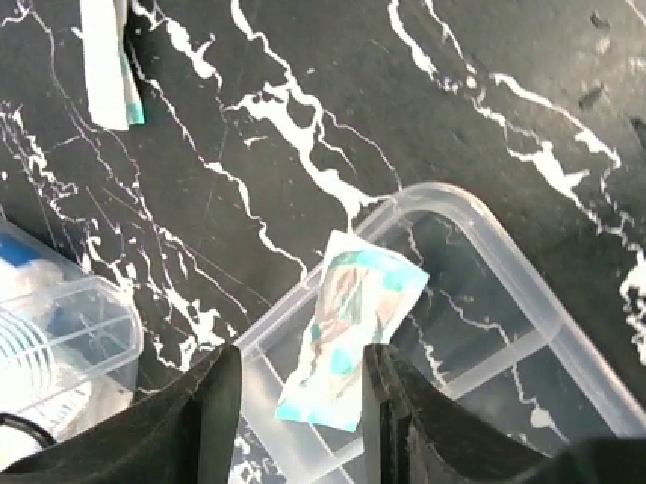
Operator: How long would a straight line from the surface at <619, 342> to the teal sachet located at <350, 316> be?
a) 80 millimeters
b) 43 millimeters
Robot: a
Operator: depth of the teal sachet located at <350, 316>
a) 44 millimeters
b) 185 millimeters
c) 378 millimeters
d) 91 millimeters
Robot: b
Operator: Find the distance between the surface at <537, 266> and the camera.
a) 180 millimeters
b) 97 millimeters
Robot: a
